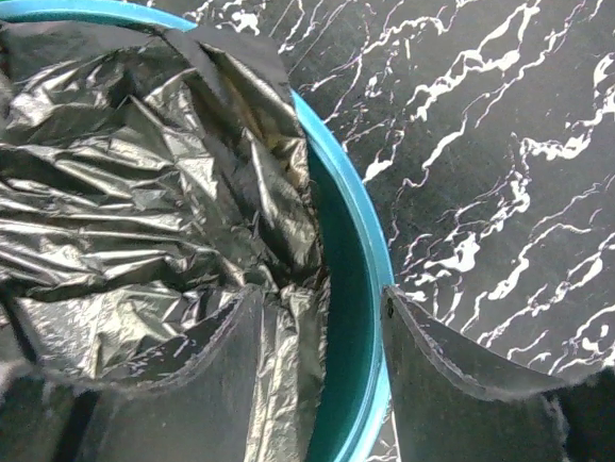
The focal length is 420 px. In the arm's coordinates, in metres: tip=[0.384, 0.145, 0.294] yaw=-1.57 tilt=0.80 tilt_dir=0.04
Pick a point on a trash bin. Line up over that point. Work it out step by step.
Trash bin: at (355, 397)
Going straight down, the gripper lands at: (325, 286)
Error right in the image ≈ 0.012 m
Error up in the image ≈ -0.046 m
Image right, in the arm's axes = (cos(yaw), sin(yaw)) = (cos(-1.57), sin(-1.57)) = (0.001, -1.000)
Image up, in the arm's axes = (-sin(yaw), cos(yaw)) = (1.000, 0.001)
Move = error right × image right + error up × image up = 0.012 × (0.001, -1.000) + (-0.046) × (1.000, 0.001) = (-0.046, -0.012) m
Goal = tip + move = (0.384, 0.145) + (-0.046, -0.012) = (0.338, 0.133) m
Length of the move = √((-0.046)² + (-0.012)²) = 0.048 m
Lined up to begin with (within 0.02 m)? 0.048 ≥ 0.02, so no
